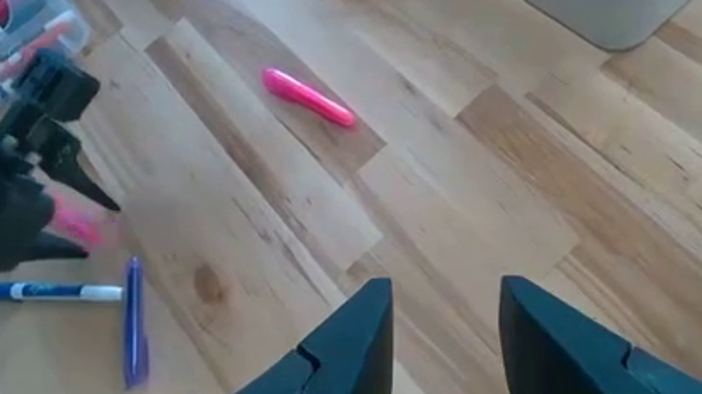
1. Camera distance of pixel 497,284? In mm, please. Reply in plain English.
Pixel 497,284 appears at a camera distance of 319 mm.
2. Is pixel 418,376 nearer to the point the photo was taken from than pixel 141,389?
yes
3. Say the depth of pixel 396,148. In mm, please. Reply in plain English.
Pixel 396,148 has a depth from the camera of 375 mm.
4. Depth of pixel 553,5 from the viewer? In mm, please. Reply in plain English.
Relative to the camera, pixel 553,5 sits at a depth of 365 mm.
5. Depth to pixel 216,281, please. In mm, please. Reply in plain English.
Looking through the camera, pixel 216,281 is about 376 mm away.
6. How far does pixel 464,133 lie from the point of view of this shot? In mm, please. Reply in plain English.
The depth of pixel 464,133 is 364 mm.
